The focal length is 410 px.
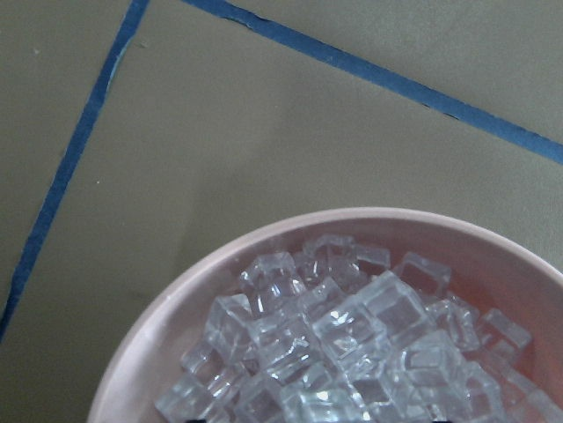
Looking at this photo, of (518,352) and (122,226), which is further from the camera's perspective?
(122,226)

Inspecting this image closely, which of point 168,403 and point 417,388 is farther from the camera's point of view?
point 168,403

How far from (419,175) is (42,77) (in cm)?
22.8

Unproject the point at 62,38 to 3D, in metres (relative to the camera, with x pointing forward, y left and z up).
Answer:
(0.239, 0.130, 0.101)

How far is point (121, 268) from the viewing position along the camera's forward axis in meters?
0.240

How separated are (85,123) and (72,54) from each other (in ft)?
0.137

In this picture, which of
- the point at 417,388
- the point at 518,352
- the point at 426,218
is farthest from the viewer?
the point at 518,352

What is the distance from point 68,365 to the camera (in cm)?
24.2

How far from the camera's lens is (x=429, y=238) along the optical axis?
160mm

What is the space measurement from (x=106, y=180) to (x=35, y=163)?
0.145 feet

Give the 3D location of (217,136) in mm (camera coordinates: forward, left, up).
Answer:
(237, 38, 43)

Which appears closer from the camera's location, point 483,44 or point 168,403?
point 168,403

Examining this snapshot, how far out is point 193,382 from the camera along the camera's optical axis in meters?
0.190

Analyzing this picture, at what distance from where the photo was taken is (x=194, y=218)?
0.781 ft

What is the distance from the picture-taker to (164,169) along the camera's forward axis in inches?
9.38

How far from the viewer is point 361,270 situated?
188mm

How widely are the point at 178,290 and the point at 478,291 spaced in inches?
5.29

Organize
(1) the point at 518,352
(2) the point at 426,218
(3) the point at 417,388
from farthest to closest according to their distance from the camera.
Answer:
(1) the point at 518,352 → (3) the point at 417,388 → (2) the point at 426,218

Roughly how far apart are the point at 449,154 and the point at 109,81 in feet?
0.661

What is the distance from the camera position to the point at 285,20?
0.769 feet

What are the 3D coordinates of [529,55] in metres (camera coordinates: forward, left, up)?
(0.230, -0.140, 0.088)

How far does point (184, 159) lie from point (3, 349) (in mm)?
158

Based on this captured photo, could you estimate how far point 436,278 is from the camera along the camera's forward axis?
0.635ft
